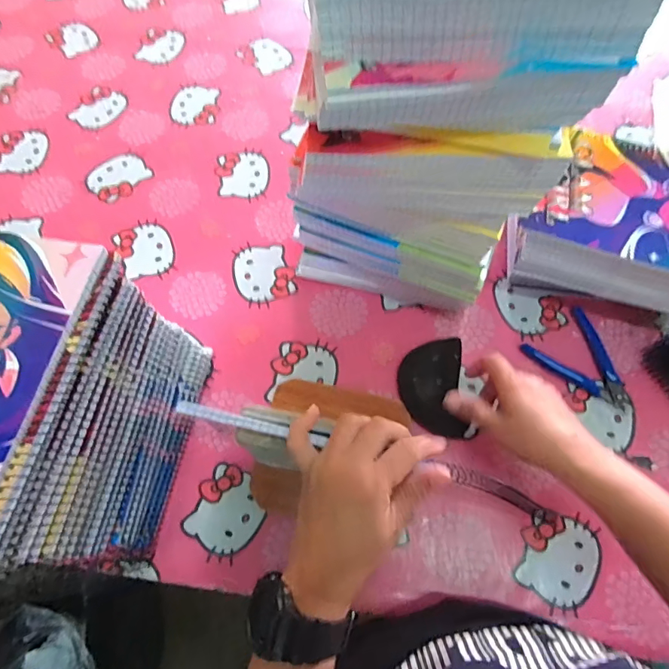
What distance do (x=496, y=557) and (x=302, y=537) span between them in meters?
0.232

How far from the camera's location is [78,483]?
0.324 m

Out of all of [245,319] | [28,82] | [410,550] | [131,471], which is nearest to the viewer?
[131,471]

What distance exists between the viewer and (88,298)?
30.5 cm

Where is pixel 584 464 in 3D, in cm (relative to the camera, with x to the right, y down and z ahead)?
(18.9, 9.8, 34.5)

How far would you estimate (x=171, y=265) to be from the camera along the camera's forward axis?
571mm

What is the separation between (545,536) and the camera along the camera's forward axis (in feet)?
1.454

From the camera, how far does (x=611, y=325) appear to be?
530mm

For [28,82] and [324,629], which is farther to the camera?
[28,82]

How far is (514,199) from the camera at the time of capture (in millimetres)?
371

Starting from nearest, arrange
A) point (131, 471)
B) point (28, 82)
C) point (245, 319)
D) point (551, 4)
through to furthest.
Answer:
1. point (551, 4)
2. point (131, 471)
3. point (245, 319)
4. point (28, 82)

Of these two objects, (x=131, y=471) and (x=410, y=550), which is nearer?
(x=131, y=471)

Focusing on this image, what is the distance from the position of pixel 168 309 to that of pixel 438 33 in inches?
15.85

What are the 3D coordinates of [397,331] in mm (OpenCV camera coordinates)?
(73, -3, 530)

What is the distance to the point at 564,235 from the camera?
450 mm

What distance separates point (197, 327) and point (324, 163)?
0.883 ft

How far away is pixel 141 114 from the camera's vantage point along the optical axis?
67.5cm

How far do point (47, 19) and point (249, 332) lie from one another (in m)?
0.692

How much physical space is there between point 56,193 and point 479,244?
0.559 m

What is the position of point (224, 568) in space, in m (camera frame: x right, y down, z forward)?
(-0.106, 0.224, 0.438)

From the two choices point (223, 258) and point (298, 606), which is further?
point (223, 258)

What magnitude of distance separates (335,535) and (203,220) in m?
0.448

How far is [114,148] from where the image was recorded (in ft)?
2.138
